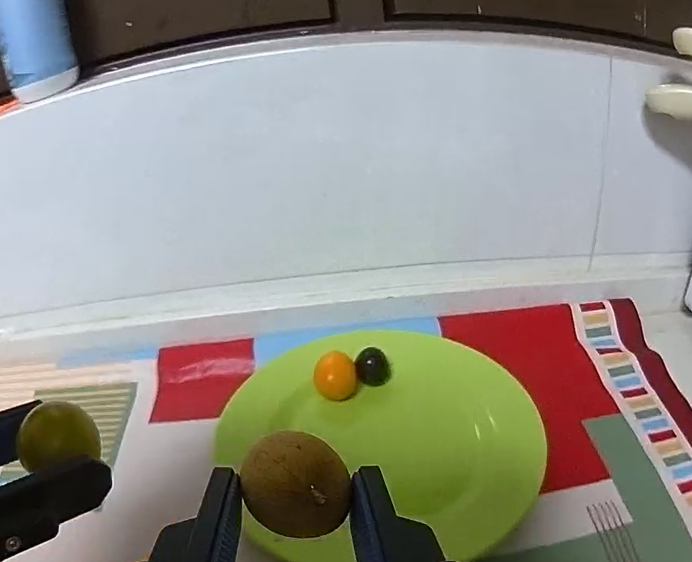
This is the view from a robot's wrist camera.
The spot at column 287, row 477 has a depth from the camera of 107mm.
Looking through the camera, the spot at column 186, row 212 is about 380mm away.
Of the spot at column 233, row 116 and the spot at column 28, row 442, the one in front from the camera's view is the spot at column 28, row 442.
